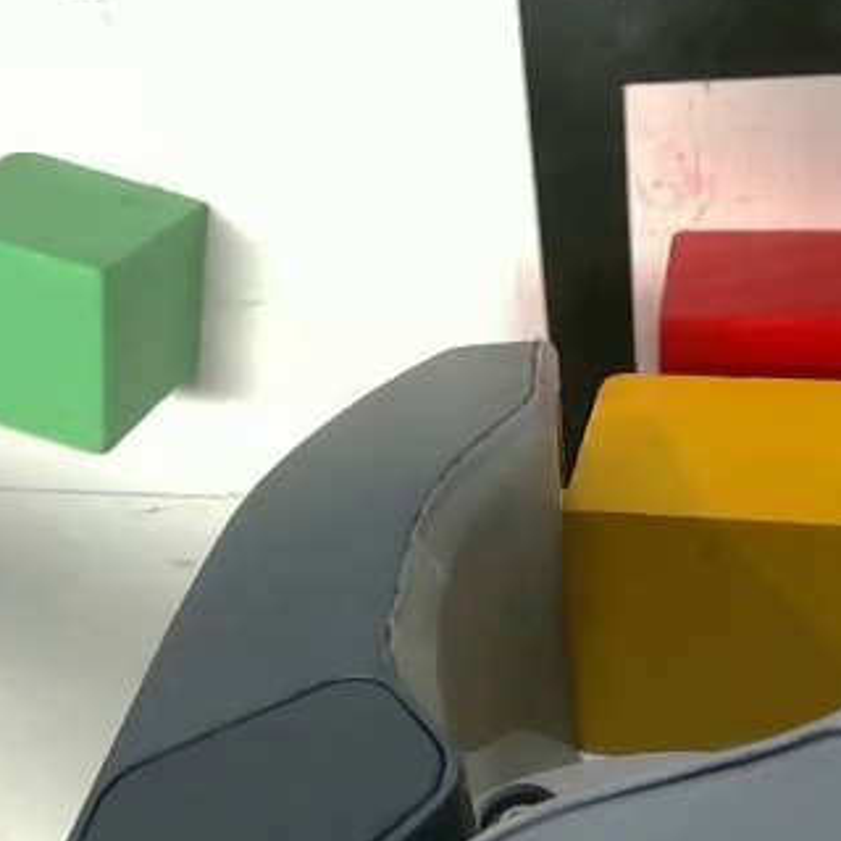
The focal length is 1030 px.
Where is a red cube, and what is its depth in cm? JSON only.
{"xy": [758, 303], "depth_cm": 16.5}
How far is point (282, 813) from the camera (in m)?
0.067
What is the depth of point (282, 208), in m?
0.207
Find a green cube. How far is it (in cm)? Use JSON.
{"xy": [51, 277], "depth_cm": 17.7}
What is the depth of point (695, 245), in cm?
18.9
